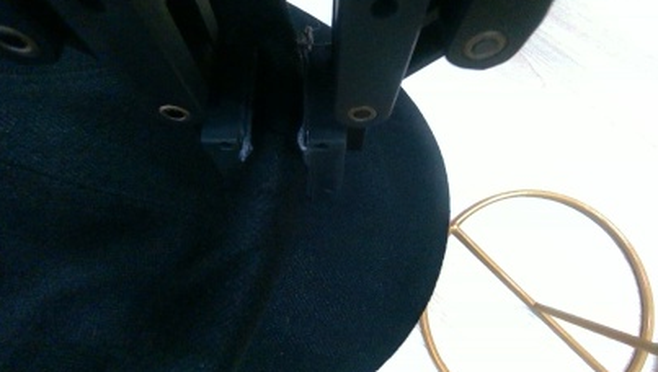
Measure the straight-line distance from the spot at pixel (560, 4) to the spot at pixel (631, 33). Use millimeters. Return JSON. {"estimate_mm": 57}
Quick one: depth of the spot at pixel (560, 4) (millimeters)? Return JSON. {"estimate_mm": 272}
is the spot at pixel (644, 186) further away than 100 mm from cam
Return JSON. {"estimate": true}
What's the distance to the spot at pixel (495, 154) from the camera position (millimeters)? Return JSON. {"estimate_mm": 258}
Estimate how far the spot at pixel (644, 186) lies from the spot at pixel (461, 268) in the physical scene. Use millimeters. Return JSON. {"estimate_mm": 146}
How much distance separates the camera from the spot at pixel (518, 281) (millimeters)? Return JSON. {"estimate_mm": 249}
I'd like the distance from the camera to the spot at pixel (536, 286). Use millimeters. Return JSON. {"estimate_mm": 249}
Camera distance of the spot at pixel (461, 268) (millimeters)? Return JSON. {"estimate_mm": 249}
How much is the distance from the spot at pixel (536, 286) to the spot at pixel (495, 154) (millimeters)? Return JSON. {"estimate_mm": 97}
